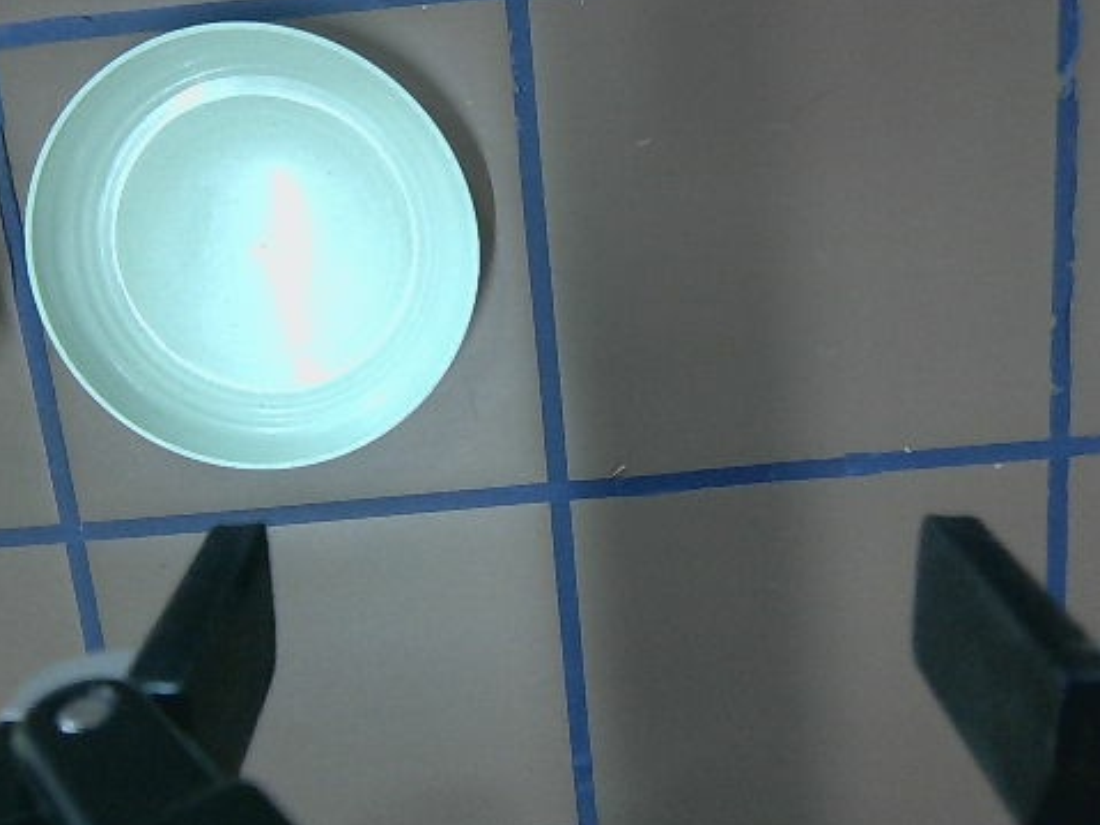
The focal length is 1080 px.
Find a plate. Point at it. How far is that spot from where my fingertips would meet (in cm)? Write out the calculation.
Where the fingertips would meet: pixel (592, 542), depth ≈ 15.9 cm
Plate: pixel (253, 244), depth ≈ 48.5 cm
Ahead = object depth − fingertip depth = 48.5 − 15.9 = 32.6 cm
Right of the fingertips ≈ -12.9 cm
Down from the fingertips ≈ -5.5 cm
Straight-line distance = √(ahead² + right² + down²) = √(32.6² + (-12.9)² + (-5.5)²) = 35.5 cm
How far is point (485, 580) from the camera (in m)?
0.528
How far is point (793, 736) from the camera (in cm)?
54.7
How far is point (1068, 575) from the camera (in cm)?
52.5
